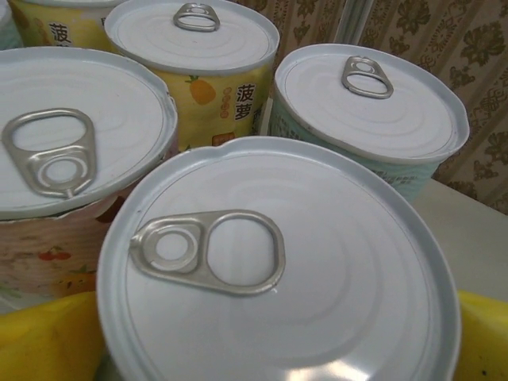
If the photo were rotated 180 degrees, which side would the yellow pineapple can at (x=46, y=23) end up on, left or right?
right
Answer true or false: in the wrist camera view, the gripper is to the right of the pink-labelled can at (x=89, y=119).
true
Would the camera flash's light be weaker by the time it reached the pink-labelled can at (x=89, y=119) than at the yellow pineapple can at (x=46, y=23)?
no
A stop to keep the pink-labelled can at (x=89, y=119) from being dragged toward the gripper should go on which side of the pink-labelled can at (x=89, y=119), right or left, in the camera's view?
right
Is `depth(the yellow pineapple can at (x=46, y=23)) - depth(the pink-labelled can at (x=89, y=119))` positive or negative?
positive
